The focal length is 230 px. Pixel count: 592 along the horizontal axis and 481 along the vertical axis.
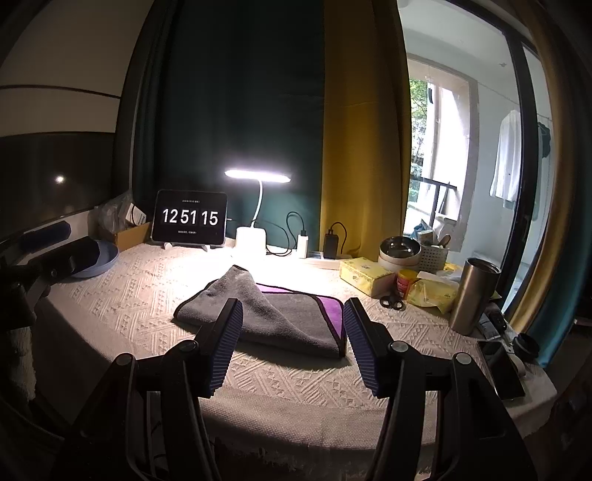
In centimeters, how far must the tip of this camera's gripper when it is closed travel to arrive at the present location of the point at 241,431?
20.0

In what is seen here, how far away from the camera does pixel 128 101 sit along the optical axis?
515 mm

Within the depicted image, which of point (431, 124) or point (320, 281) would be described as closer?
point (320, 281)

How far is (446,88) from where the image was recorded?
1696 mm

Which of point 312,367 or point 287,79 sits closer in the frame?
point 312,367

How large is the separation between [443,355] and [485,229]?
2397 mm

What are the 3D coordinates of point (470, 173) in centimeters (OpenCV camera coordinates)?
(181.8, -70.1, 174.3)

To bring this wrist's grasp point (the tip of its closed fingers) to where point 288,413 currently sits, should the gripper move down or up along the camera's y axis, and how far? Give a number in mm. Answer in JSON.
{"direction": "down", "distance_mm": 174}

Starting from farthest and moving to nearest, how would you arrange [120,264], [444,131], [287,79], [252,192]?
[444,131] → [252,192] → [287,79] → [120,264]

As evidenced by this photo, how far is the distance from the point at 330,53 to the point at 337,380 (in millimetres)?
820

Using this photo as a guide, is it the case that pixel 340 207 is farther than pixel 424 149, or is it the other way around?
pixel 424 149

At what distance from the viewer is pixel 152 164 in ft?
2.291

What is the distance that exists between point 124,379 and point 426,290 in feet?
1.798

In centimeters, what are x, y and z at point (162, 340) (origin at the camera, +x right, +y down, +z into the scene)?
(-21.4, 16.2, 30.1)

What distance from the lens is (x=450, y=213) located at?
2.054m

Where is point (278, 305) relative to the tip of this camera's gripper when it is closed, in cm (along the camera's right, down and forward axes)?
(-3.3, 9.1, 31.6)

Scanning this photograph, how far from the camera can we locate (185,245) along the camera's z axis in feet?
2.257

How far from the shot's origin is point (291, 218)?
717 mm

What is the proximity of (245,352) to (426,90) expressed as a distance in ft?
9.568

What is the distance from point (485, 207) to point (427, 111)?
4.081 ft

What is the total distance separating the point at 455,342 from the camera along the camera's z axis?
335mm

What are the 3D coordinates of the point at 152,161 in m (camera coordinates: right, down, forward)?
(-0.528, -0.300, 0.694)

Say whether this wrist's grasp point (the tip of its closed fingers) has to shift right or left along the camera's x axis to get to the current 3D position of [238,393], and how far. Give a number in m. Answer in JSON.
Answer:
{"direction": "left", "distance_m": 0.073}

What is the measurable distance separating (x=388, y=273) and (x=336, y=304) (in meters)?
0.166

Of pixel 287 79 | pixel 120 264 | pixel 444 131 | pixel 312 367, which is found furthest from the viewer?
pixel 444 131

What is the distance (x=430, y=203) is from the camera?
2177 millimetres

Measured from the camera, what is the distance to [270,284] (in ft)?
1.779
